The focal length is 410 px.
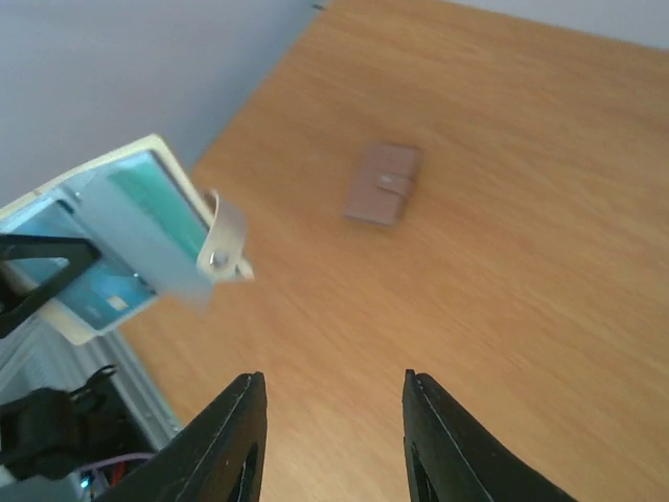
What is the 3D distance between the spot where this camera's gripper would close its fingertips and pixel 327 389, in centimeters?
39.4

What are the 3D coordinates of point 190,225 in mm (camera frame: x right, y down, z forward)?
(-84, -14, 245)

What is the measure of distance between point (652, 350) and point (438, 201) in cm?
25.4

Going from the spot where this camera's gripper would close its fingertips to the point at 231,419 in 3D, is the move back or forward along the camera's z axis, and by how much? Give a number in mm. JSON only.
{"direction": "back", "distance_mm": 26}

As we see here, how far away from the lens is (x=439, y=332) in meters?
0.441

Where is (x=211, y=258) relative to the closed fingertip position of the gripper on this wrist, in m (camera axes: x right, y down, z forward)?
(-0.069, -0.028, 0.139)

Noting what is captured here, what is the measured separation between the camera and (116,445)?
523 mm

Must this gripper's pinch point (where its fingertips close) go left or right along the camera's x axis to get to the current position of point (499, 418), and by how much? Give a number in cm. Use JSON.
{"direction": "right", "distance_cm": 16.0}

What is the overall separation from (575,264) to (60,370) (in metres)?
0.744

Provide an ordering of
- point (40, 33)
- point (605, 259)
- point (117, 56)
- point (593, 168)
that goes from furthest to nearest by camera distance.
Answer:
1. point (117, 56)
2. point (40, 33)
3. point (593, 168)
4. point (605, 259)

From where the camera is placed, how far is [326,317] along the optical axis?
501 millimetres

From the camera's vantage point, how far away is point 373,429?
1.419ft

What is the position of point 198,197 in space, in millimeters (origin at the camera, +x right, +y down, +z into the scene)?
(-75, -29, 232)

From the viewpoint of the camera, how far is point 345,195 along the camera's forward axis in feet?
1.816

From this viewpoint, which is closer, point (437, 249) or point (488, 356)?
point (488, 356)

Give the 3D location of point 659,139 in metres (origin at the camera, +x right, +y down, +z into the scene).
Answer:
(0.339, -0.112, 0.421)

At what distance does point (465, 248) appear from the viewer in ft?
1.517

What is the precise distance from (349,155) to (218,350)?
0.320 metres

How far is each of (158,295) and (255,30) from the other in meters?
0.611

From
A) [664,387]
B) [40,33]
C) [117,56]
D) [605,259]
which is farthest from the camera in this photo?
[117,56]

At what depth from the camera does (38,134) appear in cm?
57.9

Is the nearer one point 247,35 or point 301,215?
point 301,215

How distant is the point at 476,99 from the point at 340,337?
0.346 metres

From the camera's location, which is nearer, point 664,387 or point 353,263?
point 664,387

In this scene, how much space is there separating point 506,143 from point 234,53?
1.631ft

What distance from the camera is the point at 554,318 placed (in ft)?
1.318

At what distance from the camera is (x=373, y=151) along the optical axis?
541 mm
